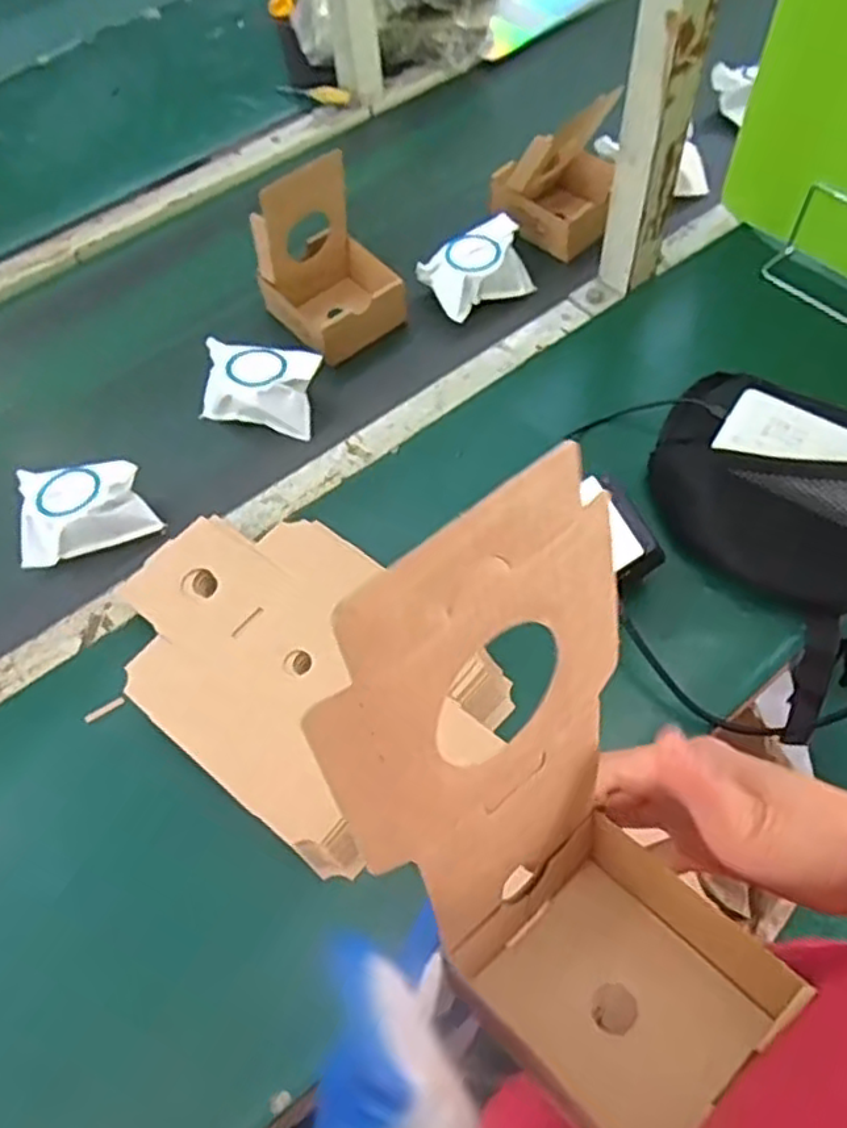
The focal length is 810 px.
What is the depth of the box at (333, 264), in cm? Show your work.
Edges: (277, 179), (361, 352)
True size ≈ 18.2 cm
Apparent size = √((361 − 277)² + (352 − 179)²) = 192 px
Distance = focal length × true size ÷ apparent size = 810 × 18.2 ÷ 192 = 76.8 cm
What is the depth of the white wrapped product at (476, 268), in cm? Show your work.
Edges: (415, 273), (518, 229)
True size ≈ 11.2 cm
Apparent size = √((518 − 415)² + (273 − 229)²) = 112 px
Distance = focal length × true size ÷ apparent size = 810 × 11.2 ÷ 112 = 81.0 cm
